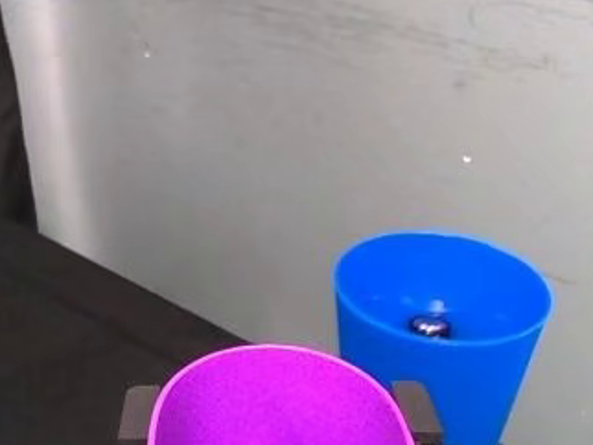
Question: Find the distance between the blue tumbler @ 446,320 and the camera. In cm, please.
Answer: 25.6

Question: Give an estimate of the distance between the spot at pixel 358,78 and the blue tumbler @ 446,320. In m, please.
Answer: 0.482

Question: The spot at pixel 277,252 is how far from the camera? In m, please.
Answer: 0.858

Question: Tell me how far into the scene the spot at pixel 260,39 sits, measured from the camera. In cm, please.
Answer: 75.2

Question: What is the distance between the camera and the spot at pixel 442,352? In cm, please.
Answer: 19.8

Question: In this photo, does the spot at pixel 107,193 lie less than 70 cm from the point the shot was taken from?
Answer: no

